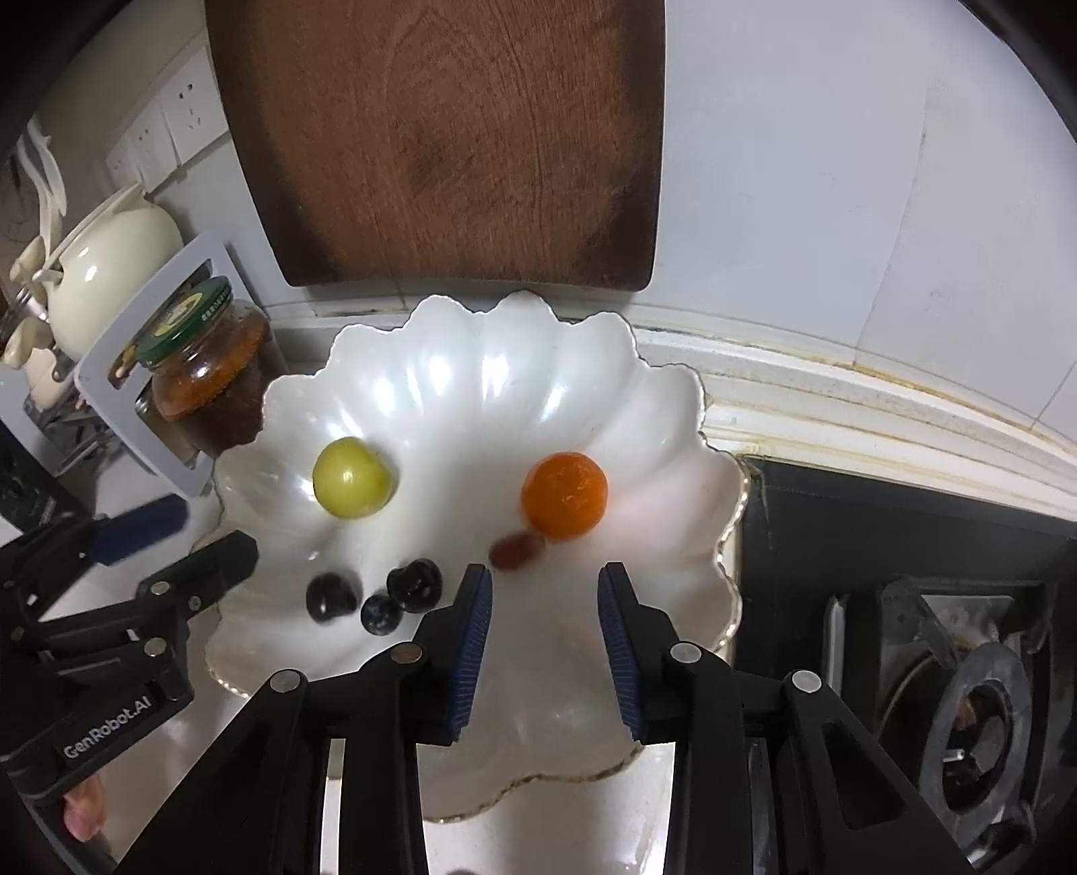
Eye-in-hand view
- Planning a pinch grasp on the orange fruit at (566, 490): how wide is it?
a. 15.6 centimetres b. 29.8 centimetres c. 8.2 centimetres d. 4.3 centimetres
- d
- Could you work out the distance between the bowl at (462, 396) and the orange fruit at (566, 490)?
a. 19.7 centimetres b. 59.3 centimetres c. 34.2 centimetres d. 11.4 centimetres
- d
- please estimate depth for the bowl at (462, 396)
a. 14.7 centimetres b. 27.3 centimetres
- b
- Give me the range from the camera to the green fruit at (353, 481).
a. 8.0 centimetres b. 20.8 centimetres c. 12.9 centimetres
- b
